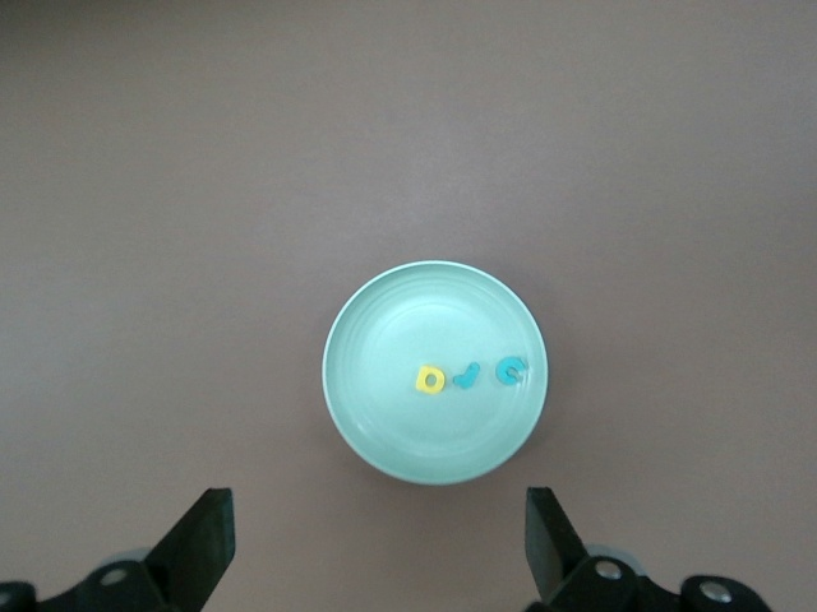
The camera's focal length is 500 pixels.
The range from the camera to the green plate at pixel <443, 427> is 17.7 inches.
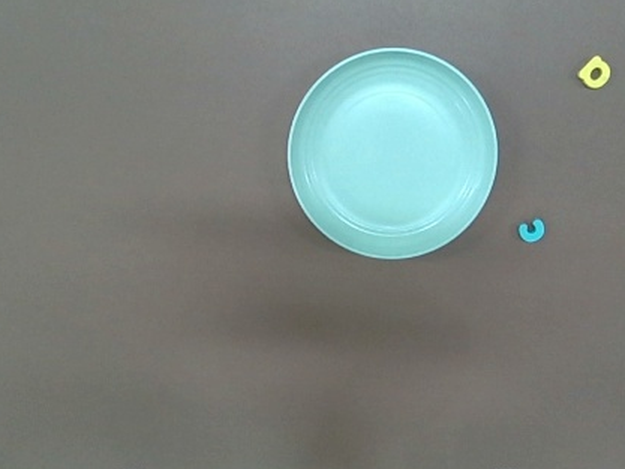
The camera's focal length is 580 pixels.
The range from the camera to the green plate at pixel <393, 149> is 22.1 inches.
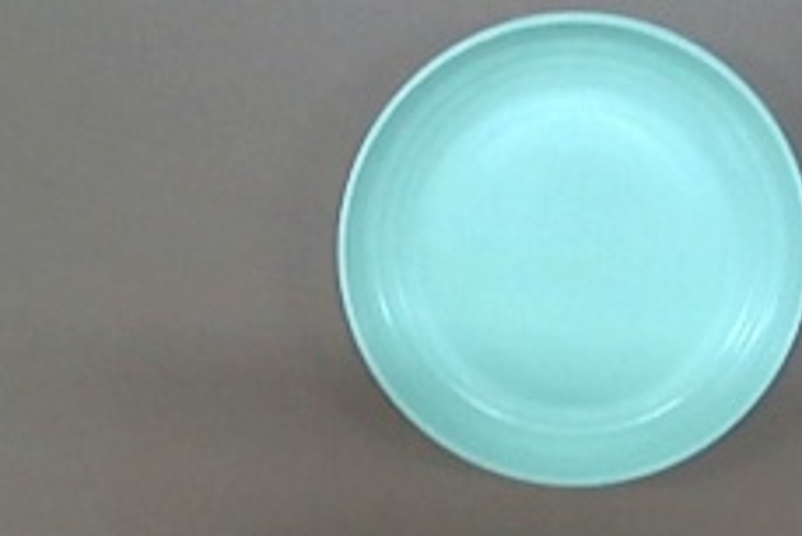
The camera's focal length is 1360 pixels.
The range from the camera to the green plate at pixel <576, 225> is 22.9 inches.
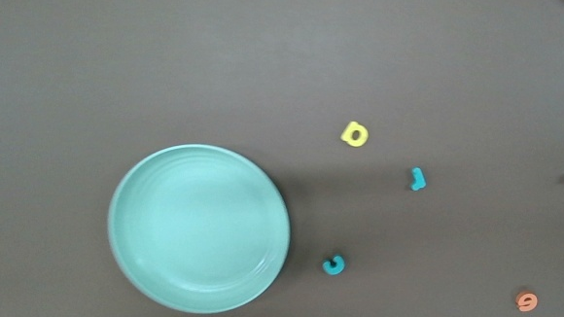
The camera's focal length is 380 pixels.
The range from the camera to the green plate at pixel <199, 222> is 17.2 inches.
